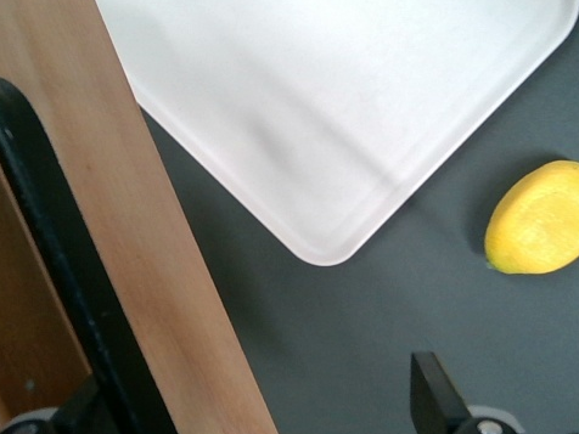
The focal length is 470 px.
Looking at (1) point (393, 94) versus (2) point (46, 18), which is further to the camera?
(1) point (393, 94)

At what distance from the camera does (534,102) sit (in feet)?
1.005

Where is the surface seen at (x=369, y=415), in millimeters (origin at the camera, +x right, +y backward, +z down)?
(69, -409, 172)

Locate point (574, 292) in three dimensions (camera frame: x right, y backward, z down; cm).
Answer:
(20.2, -32.9, 5.4)

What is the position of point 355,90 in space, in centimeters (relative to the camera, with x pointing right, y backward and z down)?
(4.9, -34.1, -9.3)

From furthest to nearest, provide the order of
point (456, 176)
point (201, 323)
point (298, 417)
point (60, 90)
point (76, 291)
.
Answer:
point (298, 417) → point (456, 176) → point (201, 323) → point (60, 90) → point (76, 291)

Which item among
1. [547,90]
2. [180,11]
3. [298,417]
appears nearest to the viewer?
[547,90]

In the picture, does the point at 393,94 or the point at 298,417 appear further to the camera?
the point at 298,417

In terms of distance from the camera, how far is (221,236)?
0.412 metres

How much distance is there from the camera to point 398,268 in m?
0.367

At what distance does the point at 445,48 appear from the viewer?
31.4cm

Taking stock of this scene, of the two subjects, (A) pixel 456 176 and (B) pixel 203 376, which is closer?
(B) pixel 203 376

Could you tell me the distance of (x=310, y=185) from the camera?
37.0 centimetres

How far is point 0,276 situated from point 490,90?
0.981 feet

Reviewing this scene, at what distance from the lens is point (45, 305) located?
0.484 ft

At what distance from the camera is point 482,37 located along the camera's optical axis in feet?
1.000

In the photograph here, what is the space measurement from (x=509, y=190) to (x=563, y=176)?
3.6cm

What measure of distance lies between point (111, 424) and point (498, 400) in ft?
1.090

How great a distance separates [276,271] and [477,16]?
0.247 meters

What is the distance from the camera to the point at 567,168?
283 millimetres

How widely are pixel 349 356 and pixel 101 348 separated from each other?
314mm

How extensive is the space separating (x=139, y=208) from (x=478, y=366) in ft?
0.975

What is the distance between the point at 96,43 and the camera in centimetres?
20.4
